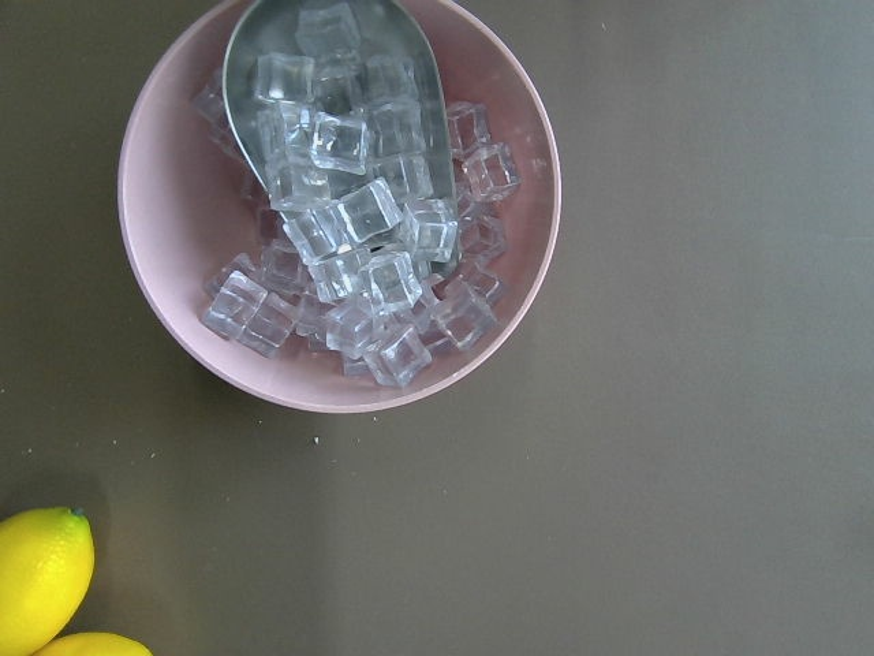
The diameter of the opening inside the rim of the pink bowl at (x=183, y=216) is 19.2 centimetres.
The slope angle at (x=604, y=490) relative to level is 0 degrees.
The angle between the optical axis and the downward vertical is 2 degrees.
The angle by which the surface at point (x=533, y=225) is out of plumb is 12 degrees.
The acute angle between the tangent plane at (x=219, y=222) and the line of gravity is 27 degrees.
